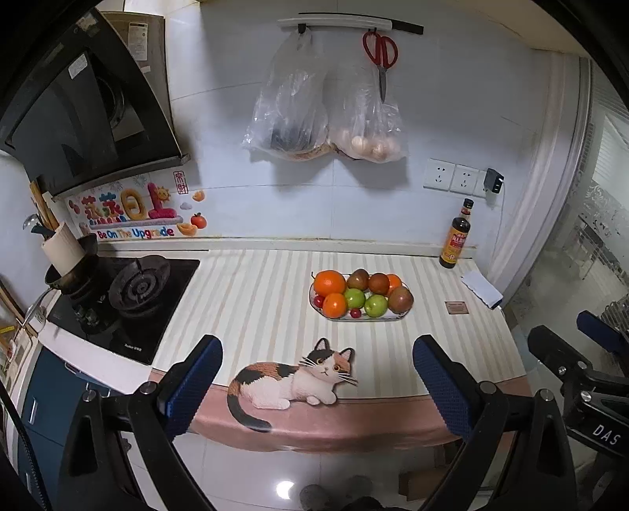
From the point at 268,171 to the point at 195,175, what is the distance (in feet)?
0.751

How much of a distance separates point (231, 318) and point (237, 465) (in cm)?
86.4

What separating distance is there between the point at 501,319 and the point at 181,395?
0.800 metres

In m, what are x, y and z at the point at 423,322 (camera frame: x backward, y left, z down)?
(-0.578, -0.282, 0.145)

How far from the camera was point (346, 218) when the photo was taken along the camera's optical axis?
2.353 feet

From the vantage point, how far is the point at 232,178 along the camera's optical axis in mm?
633

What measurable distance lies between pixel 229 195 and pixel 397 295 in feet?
1.803

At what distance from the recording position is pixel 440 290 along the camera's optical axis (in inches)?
25.98

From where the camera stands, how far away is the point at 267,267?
0.736 metres

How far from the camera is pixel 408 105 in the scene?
1.531 ft

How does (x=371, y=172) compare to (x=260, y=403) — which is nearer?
(x=260, y=403)

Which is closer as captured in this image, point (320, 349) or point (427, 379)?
point (427, 379)

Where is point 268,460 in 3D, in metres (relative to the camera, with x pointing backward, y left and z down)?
(-0.856, 0.226, 0.919)

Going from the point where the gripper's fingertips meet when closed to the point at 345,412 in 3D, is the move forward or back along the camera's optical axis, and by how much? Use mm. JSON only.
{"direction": "forward", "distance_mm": 287}

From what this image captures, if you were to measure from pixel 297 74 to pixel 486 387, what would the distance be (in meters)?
0.529

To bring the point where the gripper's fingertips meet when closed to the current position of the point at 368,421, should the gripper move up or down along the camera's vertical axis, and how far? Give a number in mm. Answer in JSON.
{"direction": "down", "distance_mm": 272}

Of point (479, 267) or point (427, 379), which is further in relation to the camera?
point (479, 267)

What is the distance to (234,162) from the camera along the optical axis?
59.7cm

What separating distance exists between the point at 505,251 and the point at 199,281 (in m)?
0.988

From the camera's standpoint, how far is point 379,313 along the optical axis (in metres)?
0.561

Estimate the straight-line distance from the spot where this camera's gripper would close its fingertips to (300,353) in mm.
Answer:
424

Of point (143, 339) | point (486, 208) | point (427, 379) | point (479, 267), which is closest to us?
point (427, 379)

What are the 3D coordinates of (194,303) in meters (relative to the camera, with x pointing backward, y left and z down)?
(-0.620, 0.347, 0.103)

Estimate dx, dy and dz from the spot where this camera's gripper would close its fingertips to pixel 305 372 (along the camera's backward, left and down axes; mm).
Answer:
(-355, 24, 193)

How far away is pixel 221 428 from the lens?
39.1 cm

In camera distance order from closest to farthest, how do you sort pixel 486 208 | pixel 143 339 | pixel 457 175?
1. pixel 143 339
2. pixel 457 175
3. pixel 486 208

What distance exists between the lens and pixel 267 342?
0.540 meters
